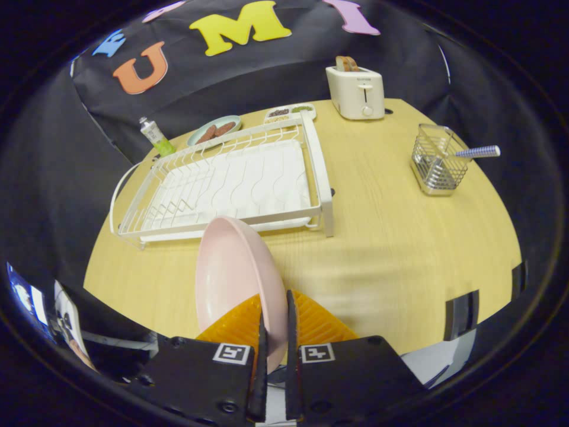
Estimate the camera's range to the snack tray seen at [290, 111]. approx. 554 millimeters
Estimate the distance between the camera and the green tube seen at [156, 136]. approx. 489 millimeters
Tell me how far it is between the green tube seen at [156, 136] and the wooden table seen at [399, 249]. approx. 743 millimeters
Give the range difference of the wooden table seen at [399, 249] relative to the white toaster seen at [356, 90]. approx. -113 millimeters
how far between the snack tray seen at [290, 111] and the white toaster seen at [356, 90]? approx. 267 millimeters
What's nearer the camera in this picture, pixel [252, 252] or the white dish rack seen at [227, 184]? pixel [252, 252]
